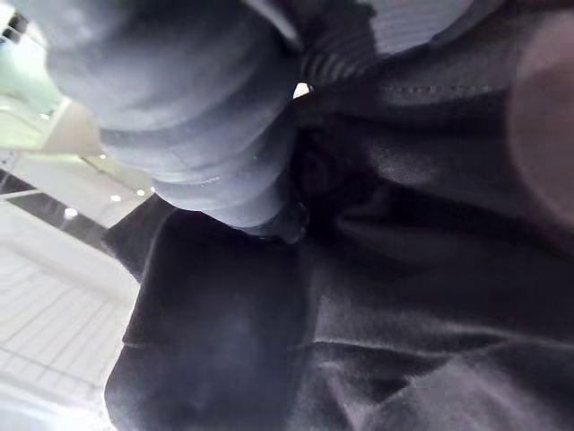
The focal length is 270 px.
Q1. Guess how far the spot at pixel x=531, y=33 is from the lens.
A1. roughly 0.063 m

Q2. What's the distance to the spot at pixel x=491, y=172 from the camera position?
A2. roughly 0.076 m

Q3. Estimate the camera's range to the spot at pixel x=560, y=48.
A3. roughly 0.064 m

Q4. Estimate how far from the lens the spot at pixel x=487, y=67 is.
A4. roughly 0.067 m

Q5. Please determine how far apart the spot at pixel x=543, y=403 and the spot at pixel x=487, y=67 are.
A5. roughly 0.083 m

